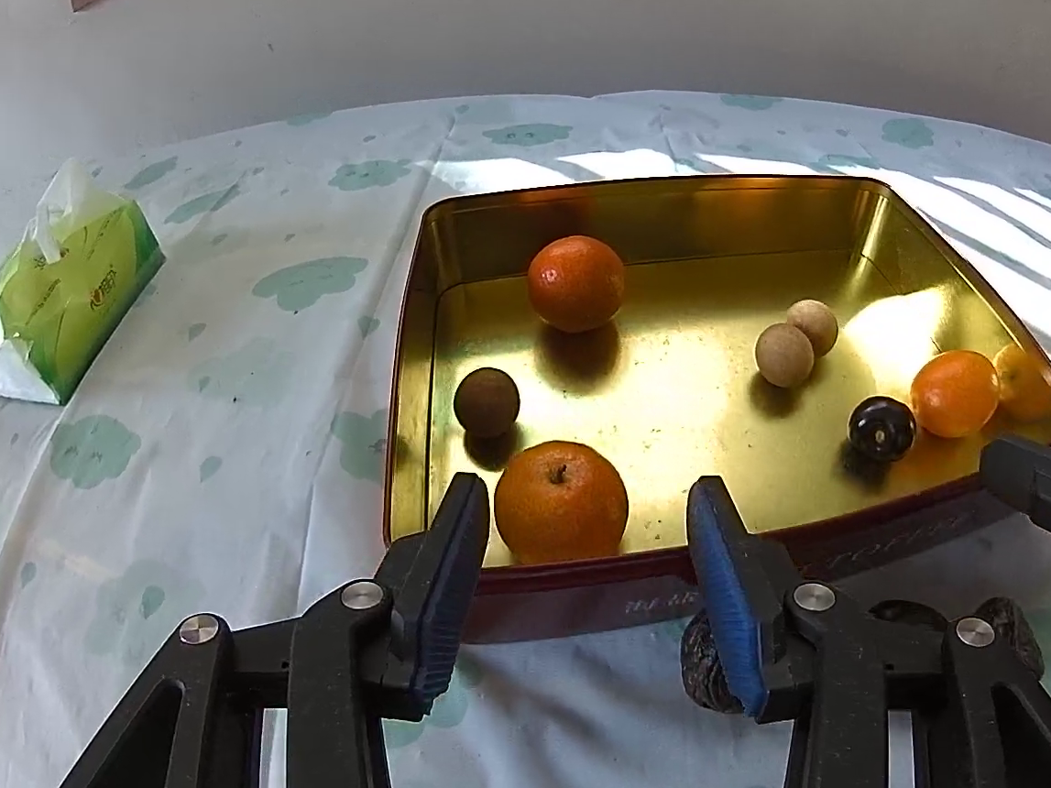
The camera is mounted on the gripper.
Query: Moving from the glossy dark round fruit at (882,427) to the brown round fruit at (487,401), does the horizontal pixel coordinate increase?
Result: no
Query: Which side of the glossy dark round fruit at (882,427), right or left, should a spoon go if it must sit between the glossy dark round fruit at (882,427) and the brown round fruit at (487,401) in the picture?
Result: left
